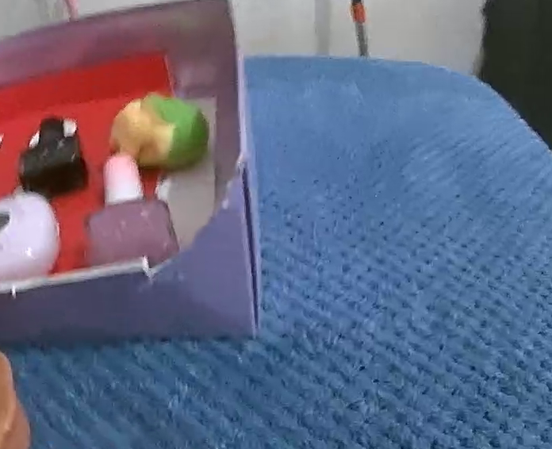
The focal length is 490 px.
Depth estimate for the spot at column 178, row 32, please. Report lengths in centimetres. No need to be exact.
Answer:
30 cm
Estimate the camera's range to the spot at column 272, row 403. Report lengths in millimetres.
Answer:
141 mm
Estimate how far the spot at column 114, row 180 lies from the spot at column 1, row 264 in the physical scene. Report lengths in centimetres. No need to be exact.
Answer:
6 cm
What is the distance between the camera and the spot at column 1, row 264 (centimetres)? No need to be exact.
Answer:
16 cm
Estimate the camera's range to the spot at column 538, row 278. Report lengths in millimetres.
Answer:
188 mm
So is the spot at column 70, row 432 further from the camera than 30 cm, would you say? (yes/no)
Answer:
no
